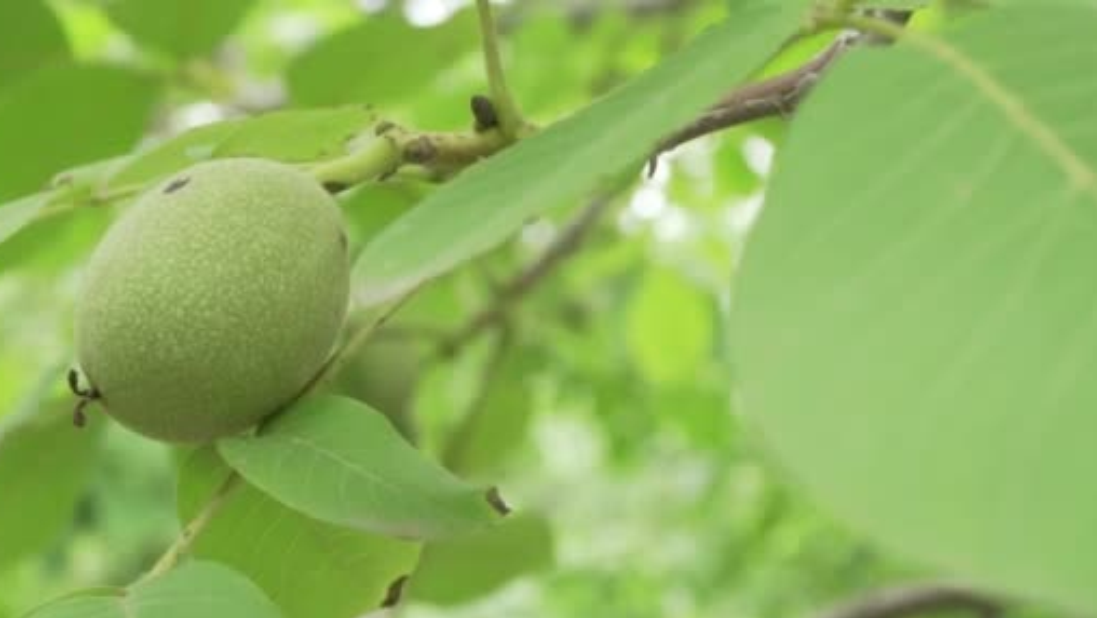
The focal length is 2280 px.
Prompt: Give an estimate of the distance between the green leaf at 357,474 and the fruit stem at 409,154. Report lengths in inches.
Response: distance from the green leaf at 357,474 to the fruit stem at 409,154 is roughly 2.5 inches

Prompt: Depth to the fruit stem at 409,154, please. Report lengths in inches.
Response: The distance from the camera to the fruit stem at 409,154 is 14.5 inches.

Prompt: How wide should I open the fingers to get around the green walnut fruit at 212,299? Report lengths in inches.
Response: The real-world width of the green walnut fruit at 212,299 is close to 1.5 inches.

Prompt: For this image, determine the depth of the green leaf at 357,474. Report lengths in inches.
Response: The green leaf at 357,474 appears at a camera distance of 13.1 inches.

